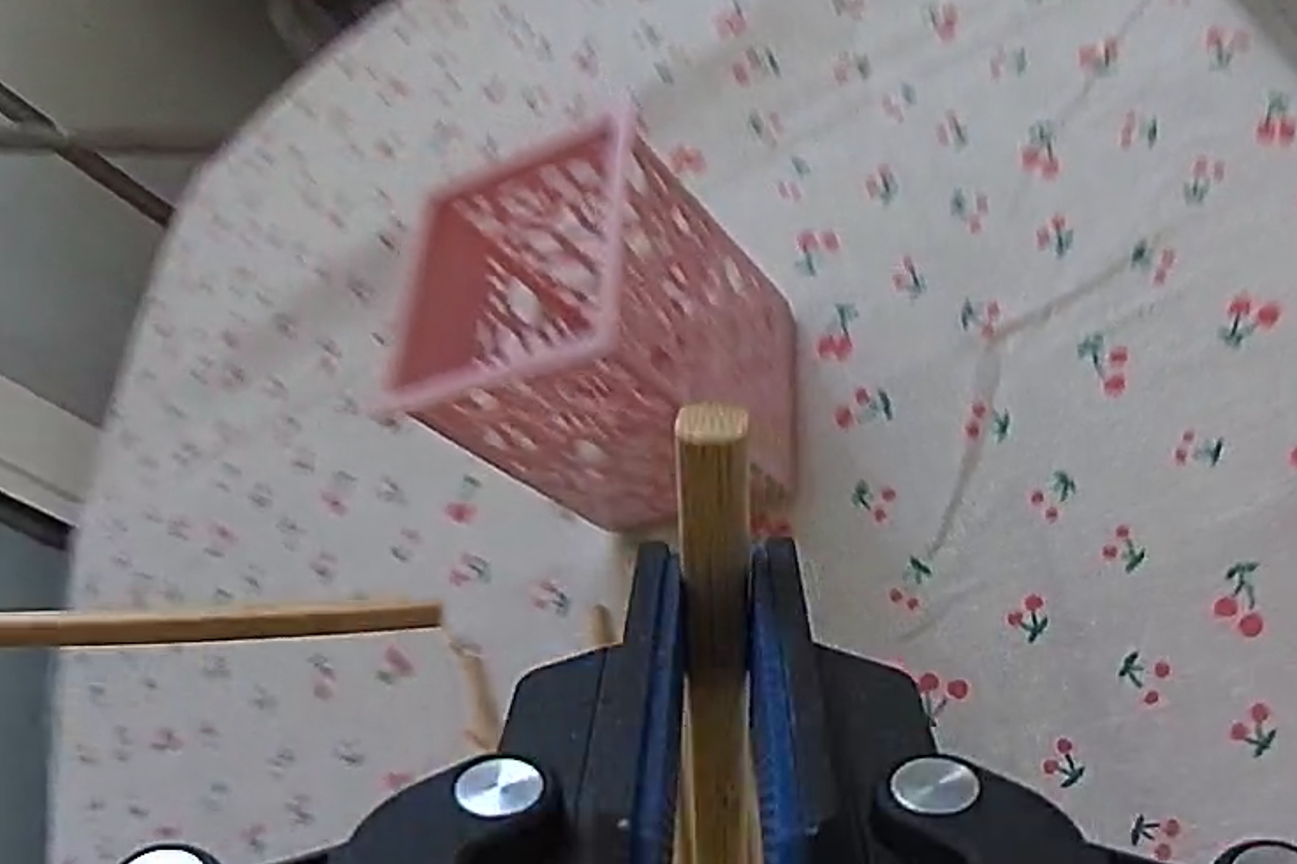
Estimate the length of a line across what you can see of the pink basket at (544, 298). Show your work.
Physical size ≈ 11.8 cm
Edge pixels: (409, 271), (793, 358)
Size in pixels = √((793 - 409)² + (358 - 271)²) = 394 px
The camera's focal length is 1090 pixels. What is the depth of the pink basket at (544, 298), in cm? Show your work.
Distance = focal length × physical size / size in pixels = 1090 × 11.8 / 394 = 32.6 cm
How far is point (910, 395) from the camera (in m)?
0.317
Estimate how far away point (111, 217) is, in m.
0.867
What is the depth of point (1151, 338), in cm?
28.5
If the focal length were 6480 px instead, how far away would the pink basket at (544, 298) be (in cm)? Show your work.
Distance = focal length × physical size / size in pixels = 6480 × 11.8 / 394 = 194.1 cm
